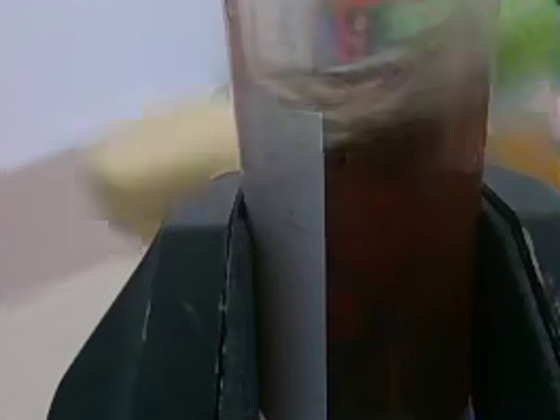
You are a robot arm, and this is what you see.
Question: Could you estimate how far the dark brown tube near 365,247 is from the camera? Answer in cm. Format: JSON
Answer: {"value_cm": 7.6}

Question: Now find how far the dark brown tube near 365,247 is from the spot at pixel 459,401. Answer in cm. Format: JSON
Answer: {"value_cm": 2.1}

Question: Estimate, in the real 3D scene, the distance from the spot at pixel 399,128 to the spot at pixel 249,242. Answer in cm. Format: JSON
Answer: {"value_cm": 2.1}

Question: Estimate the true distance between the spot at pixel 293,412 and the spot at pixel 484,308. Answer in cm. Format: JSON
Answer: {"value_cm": 2.2}

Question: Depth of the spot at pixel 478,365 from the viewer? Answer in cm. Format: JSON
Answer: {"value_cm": 8.3}

